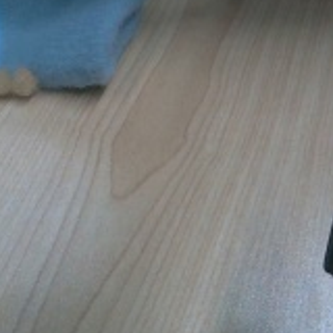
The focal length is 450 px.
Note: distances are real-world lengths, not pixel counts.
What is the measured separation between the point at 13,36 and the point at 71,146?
5.5cm

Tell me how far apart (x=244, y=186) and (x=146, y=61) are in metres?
0.069

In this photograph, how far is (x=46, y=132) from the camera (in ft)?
0.507

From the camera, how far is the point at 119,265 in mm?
125

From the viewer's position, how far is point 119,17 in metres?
0.176

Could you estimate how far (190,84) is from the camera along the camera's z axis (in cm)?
17.7

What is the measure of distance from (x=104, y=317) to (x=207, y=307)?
2.6 cm

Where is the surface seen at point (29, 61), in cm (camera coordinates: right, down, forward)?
(-5.1, -3.9, 16.2)

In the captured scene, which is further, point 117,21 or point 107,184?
point 117,21

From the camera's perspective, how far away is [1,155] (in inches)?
5.74

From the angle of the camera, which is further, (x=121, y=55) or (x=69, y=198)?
(x=121, y=55)

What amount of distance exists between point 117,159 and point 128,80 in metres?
0.041

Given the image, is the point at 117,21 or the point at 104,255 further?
the point at 117,21

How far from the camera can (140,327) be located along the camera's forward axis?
114 mm

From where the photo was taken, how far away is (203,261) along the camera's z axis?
0.129 m

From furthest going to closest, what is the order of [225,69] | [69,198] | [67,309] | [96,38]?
[225,69]
[96,38]
[69,198]
[67,309]

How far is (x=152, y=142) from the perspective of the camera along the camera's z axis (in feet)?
0.512

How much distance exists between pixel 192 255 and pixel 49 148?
0.059 m

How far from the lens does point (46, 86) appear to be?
166 mm

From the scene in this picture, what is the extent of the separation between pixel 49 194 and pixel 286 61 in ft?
0.362

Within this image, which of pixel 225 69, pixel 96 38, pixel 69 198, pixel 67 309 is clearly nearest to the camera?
pixel 67 309

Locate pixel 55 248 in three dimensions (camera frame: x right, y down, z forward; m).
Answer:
(-0.032, 0.024, 0.126)

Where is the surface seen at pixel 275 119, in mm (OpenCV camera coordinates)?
(37, -16, 169)
